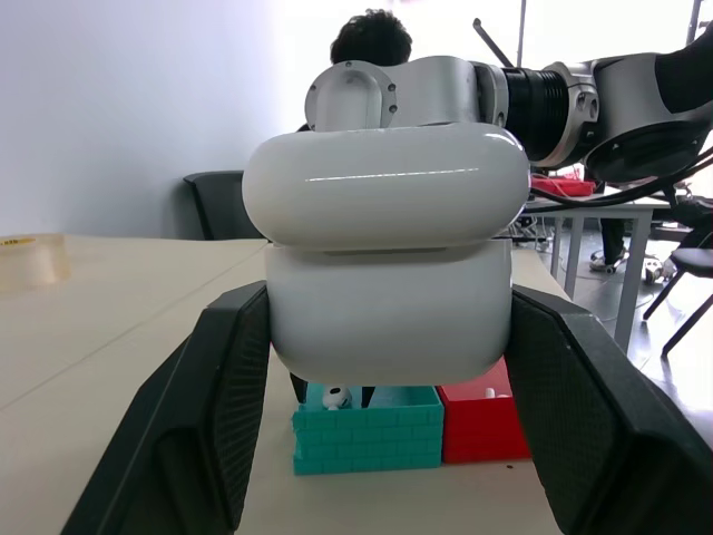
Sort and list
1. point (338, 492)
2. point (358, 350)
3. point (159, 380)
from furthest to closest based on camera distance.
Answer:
point (338, 492) → point (358, 350) → point (159, 380)

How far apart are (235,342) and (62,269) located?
62.5 centimetres

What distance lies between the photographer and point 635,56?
0.879 feet

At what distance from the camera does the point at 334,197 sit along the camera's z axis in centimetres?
7.8

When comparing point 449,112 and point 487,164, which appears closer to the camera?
point 487,164

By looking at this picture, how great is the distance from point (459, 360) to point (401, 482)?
5.97 inches

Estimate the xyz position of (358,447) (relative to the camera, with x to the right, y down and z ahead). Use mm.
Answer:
(1, 87, 213)

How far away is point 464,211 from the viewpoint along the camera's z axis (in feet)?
0.25

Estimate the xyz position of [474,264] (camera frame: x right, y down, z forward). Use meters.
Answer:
(0.023, -0.001, 0.085)

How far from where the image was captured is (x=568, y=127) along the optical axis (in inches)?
10.30

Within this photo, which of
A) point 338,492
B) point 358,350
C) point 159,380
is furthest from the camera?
point 338,492

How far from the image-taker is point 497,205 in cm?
7.8

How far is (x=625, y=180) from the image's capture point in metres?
0.29

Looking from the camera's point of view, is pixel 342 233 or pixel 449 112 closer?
pixel 342 233

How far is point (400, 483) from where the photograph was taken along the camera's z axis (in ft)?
0.69

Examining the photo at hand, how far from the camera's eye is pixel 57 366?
33.5cm

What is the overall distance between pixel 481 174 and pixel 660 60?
272 millimetres

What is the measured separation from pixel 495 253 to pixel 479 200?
1.5 cm

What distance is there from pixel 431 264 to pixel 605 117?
0.25m

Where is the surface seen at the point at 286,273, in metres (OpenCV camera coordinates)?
(-0.014, 0.001, 0.089)

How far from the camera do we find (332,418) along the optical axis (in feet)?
0.69

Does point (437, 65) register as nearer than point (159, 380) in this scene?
No

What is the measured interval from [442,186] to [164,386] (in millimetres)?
55
